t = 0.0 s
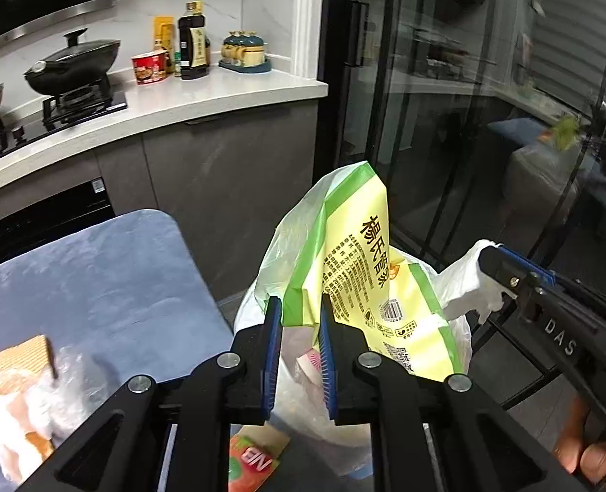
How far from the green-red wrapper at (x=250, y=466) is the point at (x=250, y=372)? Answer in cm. That's roughly 14.8 cm.
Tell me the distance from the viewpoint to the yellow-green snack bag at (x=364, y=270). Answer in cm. The depth is 13.6 cm.
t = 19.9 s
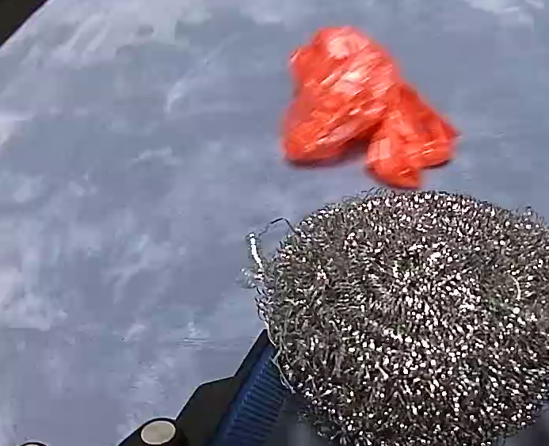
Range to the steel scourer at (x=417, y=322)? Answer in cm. 10.4 cm from the camera.
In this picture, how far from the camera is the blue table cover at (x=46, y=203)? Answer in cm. The camera is 21.3 cm from the blue table cover at (x=46, y=203).
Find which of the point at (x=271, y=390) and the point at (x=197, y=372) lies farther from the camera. The point at (x=197, y=372) is the more distant one.
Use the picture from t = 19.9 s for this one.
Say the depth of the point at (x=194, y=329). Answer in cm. The depth is 16.5 cm.
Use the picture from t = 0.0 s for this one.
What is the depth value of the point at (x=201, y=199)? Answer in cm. The point at (x=201, y=199) sits about 77.4 cm away.
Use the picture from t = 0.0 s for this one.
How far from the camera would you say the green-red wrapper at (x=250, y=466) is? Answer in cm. It's roughly 16.1 cm from the lens.
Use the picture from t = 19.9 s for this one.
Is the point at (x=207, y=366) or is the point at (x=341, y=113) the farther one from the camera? the point at (x=341, y=113)
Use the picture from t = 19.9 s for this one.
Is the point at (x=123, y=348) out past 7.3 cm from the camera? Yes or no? yes
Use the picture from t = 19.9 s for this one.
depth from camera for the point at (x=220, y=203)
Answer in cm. Roughly 19.8 cm.
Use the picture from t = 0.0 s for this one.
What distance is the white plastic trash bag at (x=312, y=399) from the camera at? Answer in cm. The camera is 22.6 cm from the white plastic trash bag at (x=312, y=399).
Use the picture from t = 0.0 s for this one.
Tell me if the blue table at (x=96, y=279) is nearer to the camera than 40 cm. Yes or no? yes
